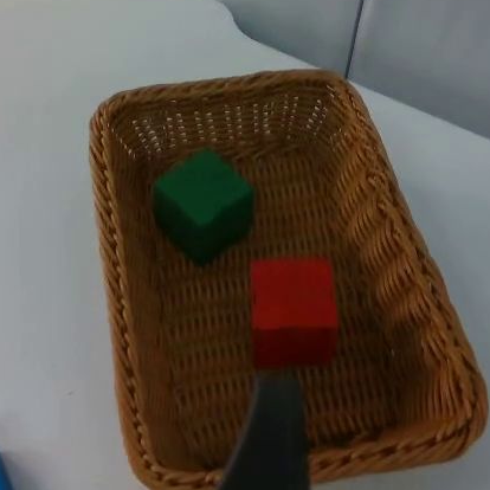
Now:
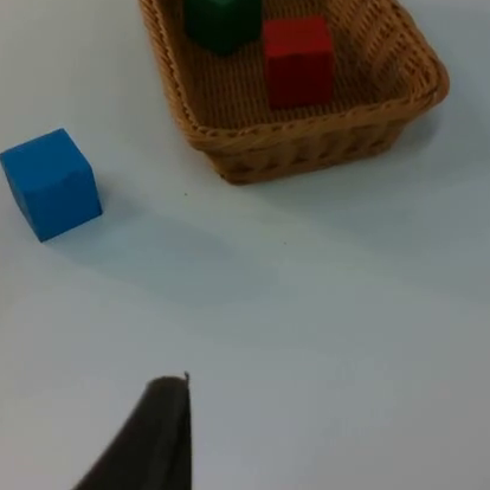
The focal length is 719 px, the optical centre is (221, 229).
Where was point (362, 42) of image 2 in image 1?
[375, 275]
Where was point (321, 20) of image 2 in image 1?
[325, 268]
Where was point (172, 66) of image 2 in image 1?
[126, 337]
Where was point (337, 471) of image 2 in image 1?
out of view
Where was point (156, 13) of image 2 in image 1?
[115, 235]
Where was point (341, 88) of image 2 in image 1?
[344, 336]
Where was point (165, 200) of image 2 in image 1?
out of view
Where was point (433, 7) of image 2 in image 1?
[464, 197]
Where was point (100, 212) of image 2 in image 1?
out of view
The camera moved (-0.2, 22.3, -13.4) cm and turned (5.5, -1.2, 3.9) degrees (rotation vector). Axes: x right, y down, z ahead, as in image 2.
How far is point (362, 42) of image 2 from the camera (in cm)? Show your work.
In image 1: (375, 275)
Lens distortion: small
Corrected for the turn = (375, 275) rotated by (-5.5, 1.2, -3.9) degrees = (398, 334)
Disparity in y = 334 − 42 = 292 px
Pixels from centre = 334 − 229 = 105 px
Depth = (focal length × move down − pixels from centre × move ahead) ÷ disparity = (719 × 22.3 − 105 × (-13.4)) ÷ 292 = (16033.7 − (-1407)) ÷ 292 = 17440.7 ÷ 292 = 59.7 cm
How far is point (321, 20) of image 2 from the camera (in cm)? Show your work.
In image 1: (325, 268)
Lens distortion: small
Corrected for the turn = (325, 268) rotated by (-5.5, 1.2, -3.9) degrees = (346, 330)
Disparity in y = 330 − 20 = 310 px
Pixels from centre = 330 − 229 = 101 px
Depth = (focal length × move down − pixels from centre × move ahead) ÷ disparity = (719 × 22.3 − 101 × (-13.4)) ÷ 310 = (16033.7 − (-1353.4)) ÷ 310 = 17387.1 ÷ 310 = 56.1 cm
